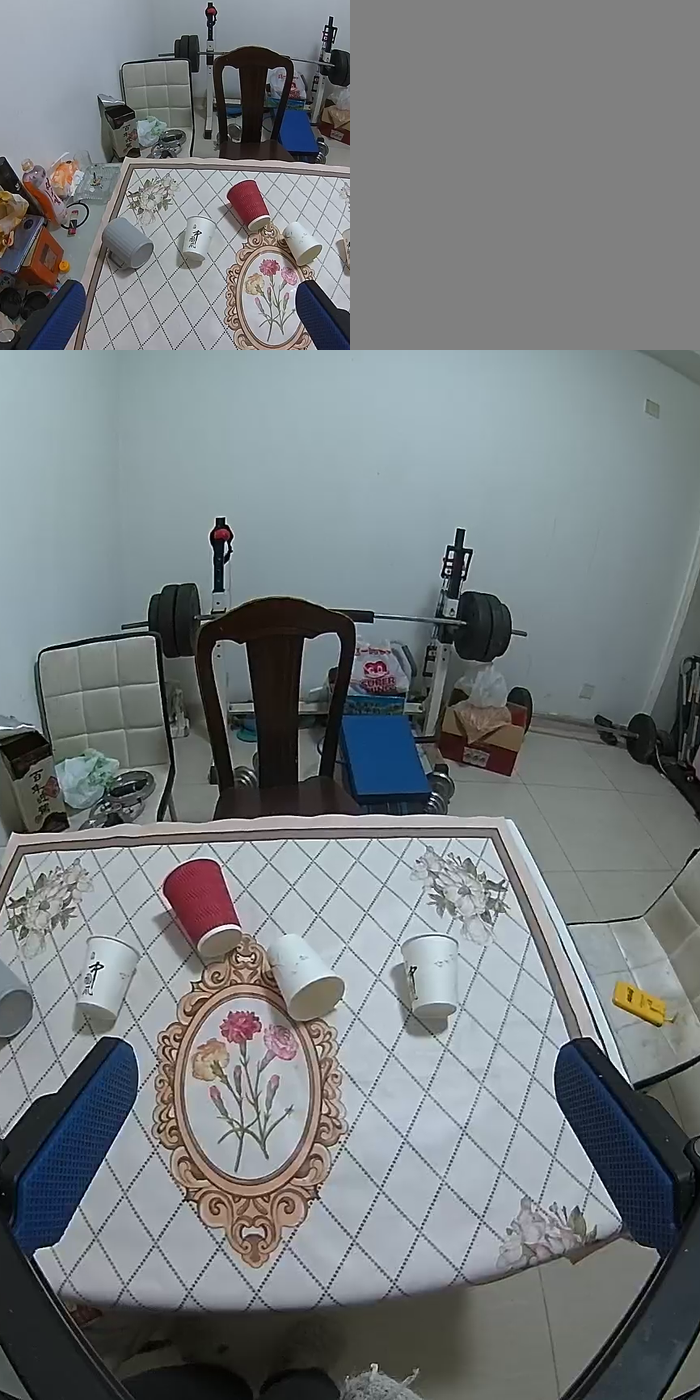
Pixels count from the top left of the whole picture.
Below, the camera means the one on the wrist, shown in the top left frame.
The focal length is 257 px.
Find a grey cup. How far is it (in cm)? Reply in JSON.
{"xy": [127, 243], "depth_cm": 54.5}
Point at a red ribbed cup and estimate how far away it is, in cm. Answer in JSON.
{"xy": [247, 199], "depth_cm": 61.2}
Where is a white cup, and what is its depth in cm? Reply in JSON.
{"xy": [302, 243], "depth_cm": 53.1}
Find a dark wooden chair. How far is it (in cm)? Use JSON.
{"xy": [252, 103], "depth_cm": 123.9}
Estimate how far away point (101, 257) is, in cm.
60.9
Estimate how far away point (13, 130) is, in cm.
58.5
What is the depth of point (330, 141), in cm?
202.8
